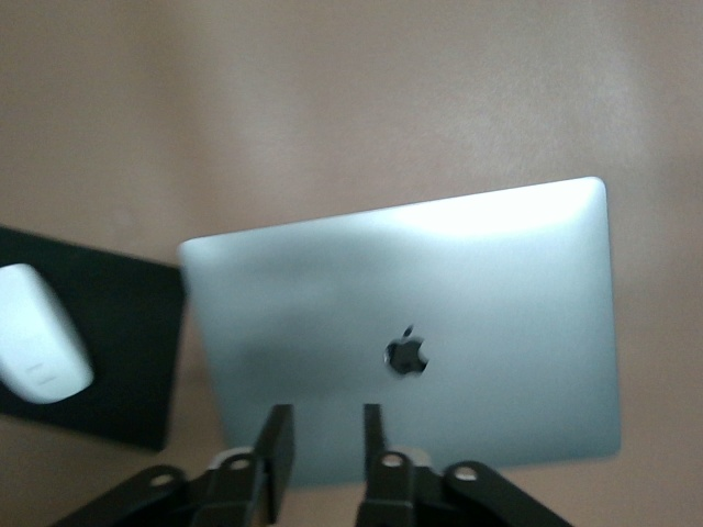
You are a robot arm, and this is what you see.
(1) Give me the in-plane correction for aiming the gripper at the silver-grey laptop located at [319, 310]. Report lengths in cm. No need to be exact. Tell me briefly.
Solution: Translate 2 centimeters left and 2 centimeters up.
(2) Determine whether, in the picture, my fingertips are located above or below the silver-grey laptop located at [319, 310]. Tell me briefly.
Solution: The fingertips appear below the silver-grey laptop located at [319, 310] in the picture.
